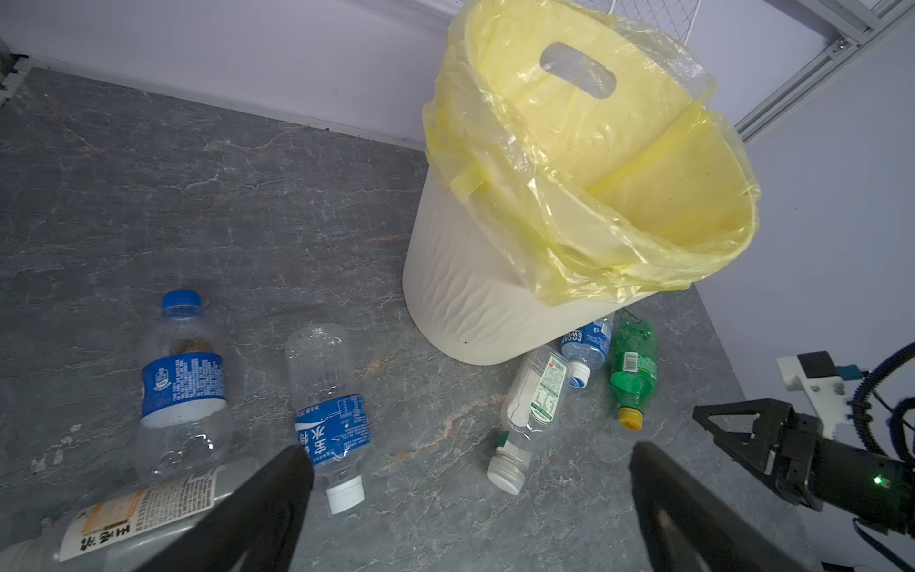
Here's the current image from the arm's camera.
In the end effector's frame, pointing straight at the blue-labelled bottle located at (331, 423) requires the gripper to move down.
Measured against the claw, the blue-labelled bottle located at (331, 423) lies left.
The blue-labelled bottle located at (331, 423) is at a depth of 29.3 cm.
